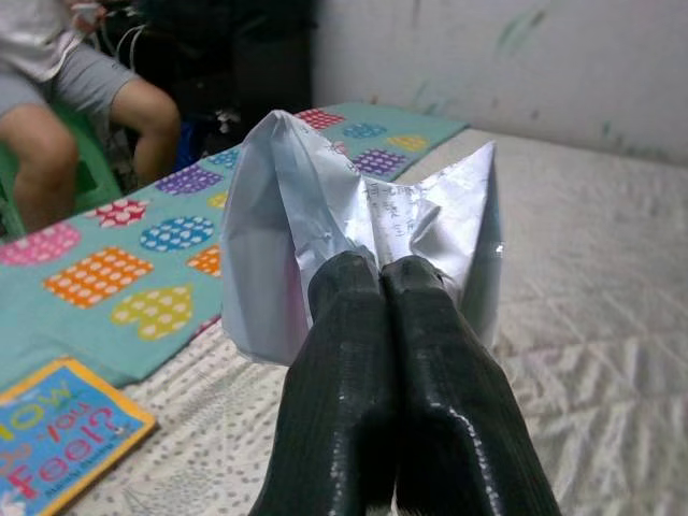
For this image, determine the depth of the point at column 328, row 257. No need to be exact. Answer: Roughly 0.12 meters
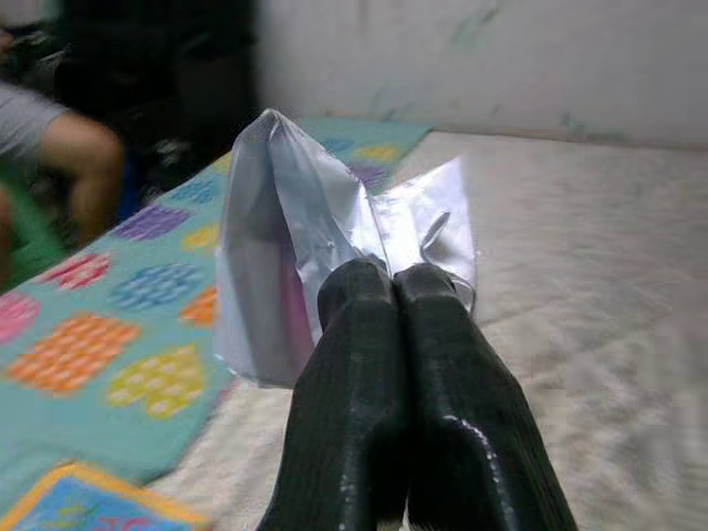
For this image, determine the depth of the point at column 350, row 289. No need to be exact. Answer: Roughly 0.09 meters
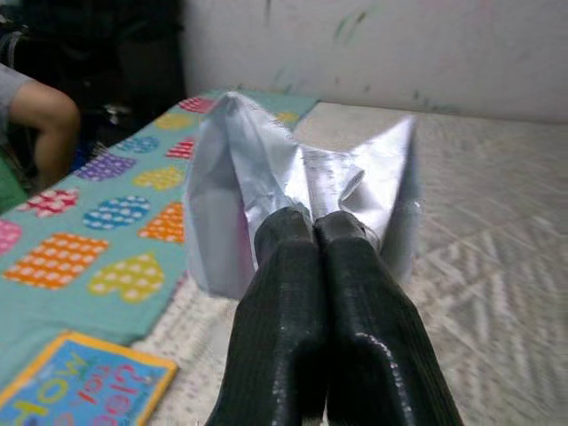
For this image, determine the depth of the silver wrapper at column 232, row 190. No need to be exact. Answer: Roughly 0.13 meters
